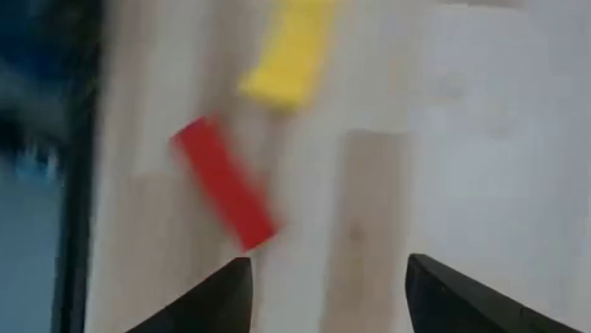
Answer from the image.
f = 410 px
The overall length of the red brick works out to 3.2 inches.
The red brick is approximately 1.1 inches in width.
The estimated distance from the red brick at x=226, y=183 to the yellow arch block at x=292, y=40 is 3.5 inches.
